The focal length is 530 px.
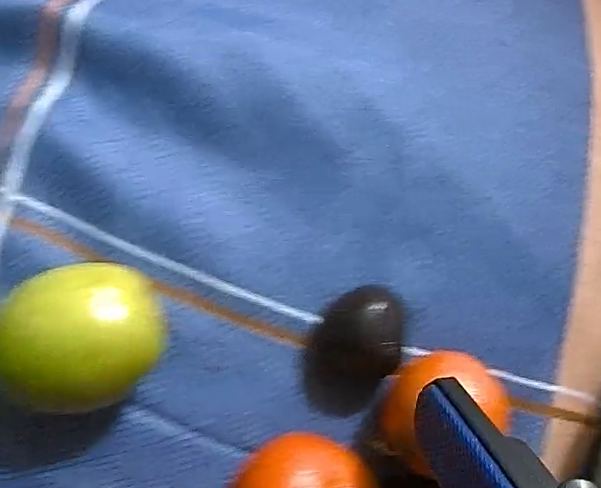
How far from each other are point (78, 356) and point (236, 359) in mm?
50

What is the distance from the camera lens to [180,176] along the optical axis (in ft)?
0.53

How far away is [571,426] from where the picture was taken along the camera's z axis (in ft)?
0.53

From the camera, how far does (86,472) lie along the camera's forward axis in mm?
141

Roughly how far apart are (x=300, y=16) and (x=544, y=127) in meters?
0.10

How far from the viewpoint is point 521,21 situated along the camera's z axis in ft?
0.62

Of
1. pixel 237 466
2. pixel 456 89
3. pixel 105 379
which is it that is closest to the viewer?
pixel 105 379

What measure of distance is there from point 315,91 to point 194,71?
0.133 ft

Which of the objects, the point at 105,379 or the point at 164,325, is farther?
the point at 164,325

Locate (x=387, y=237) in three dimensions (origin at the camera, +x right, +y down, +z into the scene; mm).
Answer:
(27, -2, 165)

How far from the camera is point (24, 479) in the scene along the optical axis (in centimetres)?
13.7

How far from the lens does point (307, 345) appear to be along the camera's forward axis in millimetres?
158

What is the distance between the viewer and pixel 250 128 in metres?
0.17

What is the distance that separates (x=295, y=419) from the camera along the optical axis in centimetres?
15.3

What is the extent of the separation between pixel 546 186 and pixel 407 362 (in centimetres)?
7.9

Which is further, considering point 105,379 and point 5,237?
point 5,237

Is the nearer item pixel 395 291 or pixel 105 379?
pixel 105 379

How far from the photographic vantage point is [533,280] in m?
0.17

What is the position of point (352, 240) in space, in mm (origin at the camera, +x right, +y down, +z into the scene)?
(16, -1, 164)

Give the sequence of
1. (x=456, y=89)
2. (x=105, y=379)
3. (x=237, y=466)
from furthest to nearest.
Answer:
(x=456, y=89) > (x=237, y=466) > (x=105, y=379)

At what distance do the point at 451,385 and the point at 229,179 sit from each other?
0.302ft

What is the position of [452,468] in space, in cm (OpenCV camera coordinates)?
(3.3, 4.5, 9.9)
